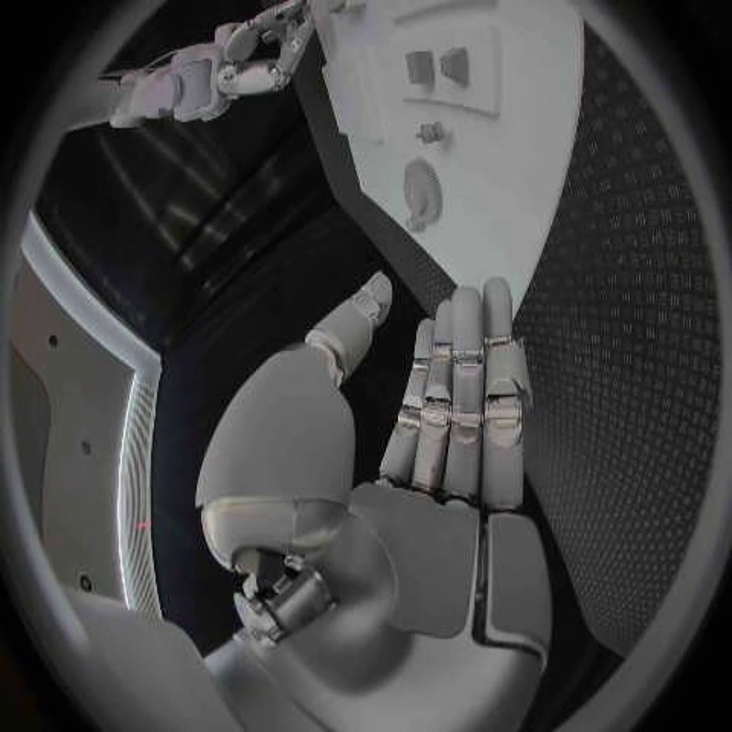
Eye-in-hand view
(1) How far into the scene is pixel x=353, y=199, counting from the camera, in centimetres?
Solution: 41.4 centimetres
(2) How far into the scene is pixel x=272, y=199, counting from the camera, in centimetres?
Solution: 119.5 centimetres
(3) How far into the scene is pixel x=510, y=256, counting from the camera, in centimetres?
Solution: 13.4 centimetres
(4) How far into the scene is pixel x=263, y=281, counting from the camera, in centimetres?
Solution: 123.3 centimetres
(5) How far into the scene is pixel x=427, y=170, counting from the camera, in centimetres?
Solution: 16.1 centimetres
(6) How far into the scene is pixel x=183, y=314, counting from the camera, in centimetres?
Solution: 136.4 centimetres
